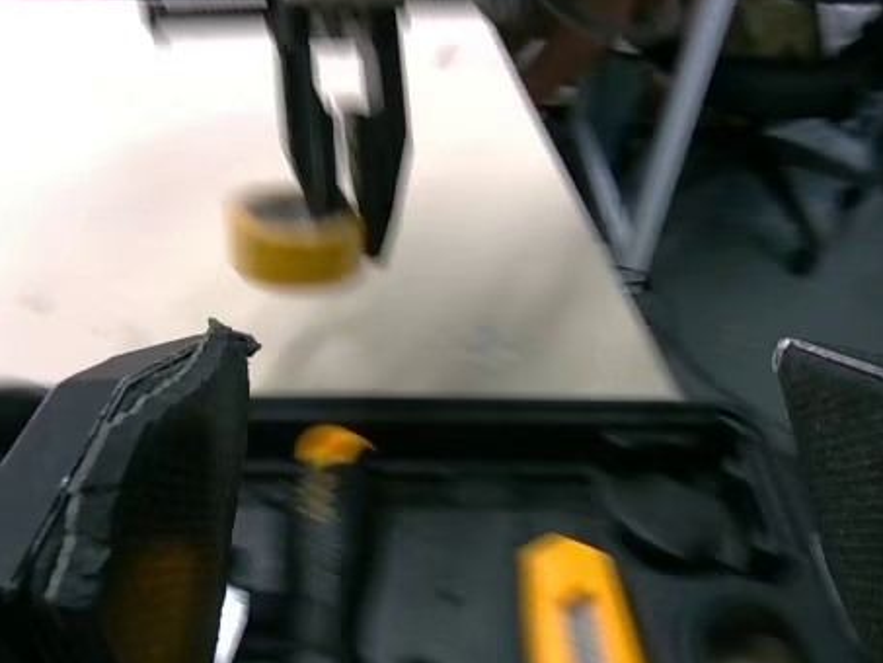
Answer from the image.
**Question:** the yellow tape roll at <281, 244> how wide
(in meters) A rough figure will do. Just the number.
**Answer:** 0.05

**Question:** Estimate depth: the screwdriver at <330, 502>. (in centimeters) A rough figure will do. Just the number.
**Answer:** 23

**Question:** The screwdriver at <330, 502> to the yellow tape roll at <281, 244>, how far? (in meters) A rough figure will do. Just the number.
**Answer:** 0.09

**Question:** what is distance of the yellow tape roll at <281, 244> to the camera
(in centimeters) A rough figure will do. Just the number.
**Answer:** 26

